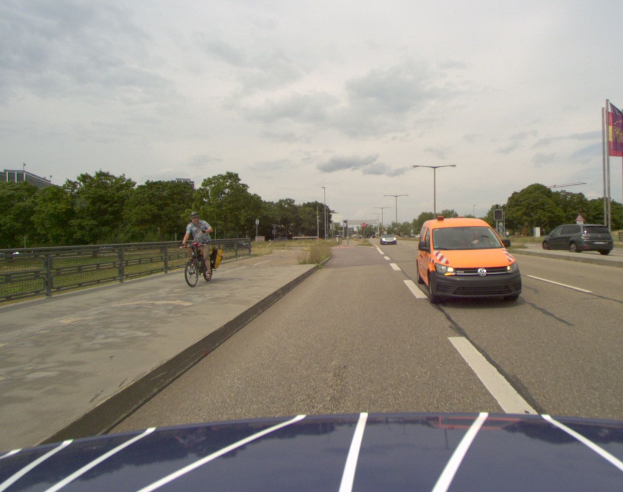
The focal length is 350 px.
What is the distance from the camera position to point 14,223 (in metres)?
56.3

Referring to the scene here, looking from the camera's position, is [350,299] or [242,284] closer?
[350,299]

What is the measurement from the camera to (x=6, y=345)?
5616 millimetres

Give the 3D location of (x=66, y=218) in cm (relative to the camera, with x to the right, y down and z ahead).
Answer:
(-3815, -442, 6348)

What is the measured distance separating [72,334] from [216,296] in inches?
125

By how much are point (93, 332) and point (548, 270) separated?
1446 cm

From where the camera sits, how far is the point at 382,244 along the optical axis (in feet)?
146

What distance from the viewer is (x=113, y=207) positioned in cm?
5566

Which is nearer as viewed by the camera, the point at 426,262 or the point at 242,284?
the point at 426,262

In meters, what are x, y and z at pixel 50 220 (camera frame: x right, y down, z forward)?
(-34.23, -3.53, 53.62)

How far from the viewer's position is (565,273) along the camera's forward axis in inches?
464

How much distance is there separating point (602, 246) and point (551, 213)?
6318 cm

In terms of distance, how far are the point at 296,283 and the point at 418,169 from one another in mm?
38489

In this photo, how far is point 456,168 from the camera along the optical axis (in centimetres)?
4400

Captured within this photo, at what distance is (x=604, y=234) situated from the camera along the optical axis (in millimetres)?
14556

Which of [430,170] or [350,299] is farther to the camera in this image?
[430,170]

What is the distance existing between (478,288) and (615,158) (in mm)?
57783

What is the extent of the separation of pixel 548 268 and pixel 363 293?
887cm

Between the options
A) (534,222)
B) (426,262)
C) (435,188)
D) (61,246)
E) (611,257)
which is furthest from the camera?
(61,246)

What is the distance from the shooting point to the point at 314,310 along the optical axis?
25.3 ft

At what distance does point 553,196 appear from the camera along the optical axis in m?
71.1

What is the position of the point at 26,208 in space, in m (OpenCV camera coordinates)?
(-39.44, -5.42, 57.04)

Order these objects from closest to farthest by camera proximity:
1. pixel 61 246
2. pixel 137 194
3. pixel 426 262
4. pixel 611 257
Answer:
pixel 426 262 → pixel 611 257 → pixel 137 194 → pixel 61 246
